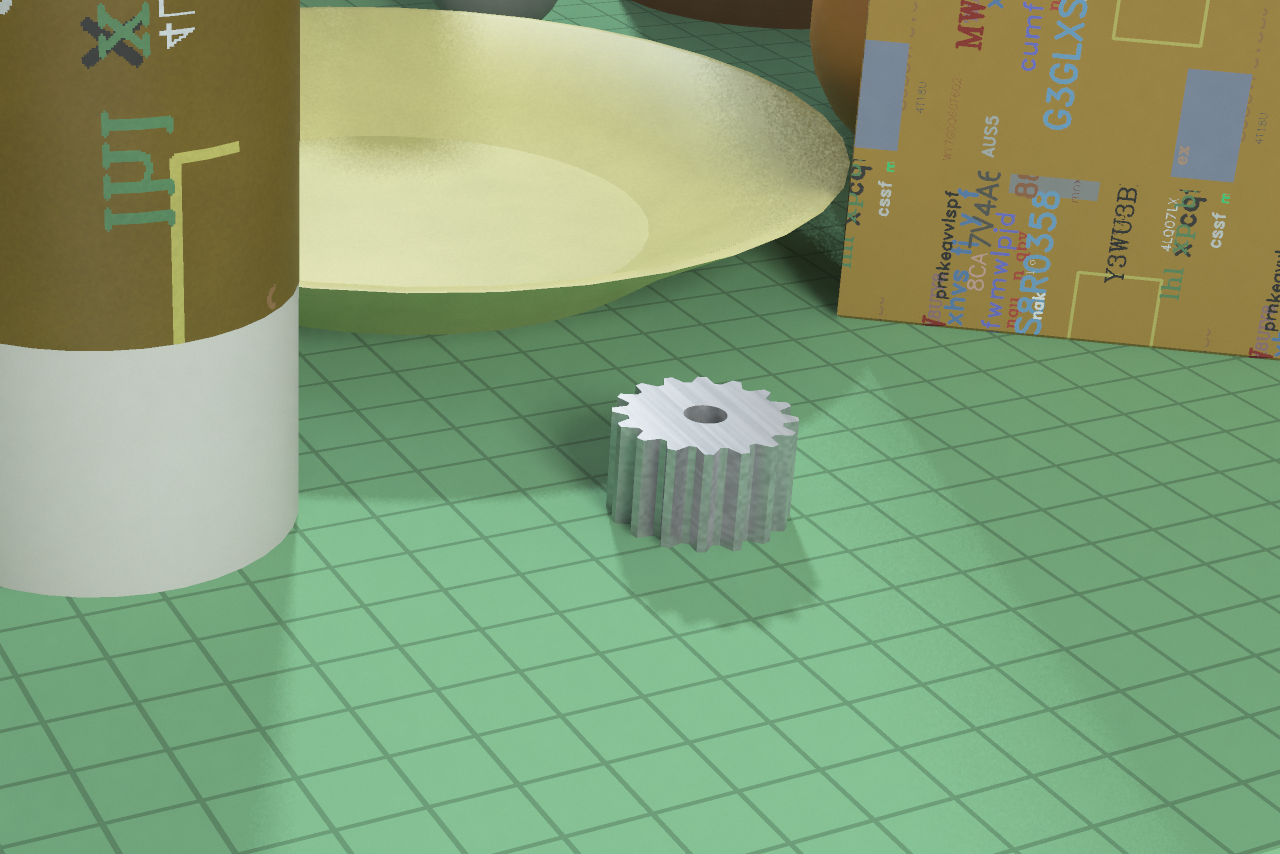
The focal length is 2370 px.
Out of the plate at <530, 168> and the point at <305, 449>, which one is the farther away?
The plate at <530, 168>, I'd say.
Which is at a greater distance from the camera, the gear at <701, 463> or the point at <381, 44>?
I think the point at <381, 44>.
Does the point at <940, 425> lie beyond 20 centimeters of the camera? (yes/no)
Yes.
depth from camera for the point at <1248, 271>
The point at <1248, 271> sits about 46.0 centimeters away.
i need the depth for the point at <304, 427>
Maybe 41.2 centimeters.
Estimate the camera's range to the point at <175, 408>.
I'd say 34.5 centimeters.
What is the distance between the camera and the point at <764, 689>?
34.1 centimeters from the camera.
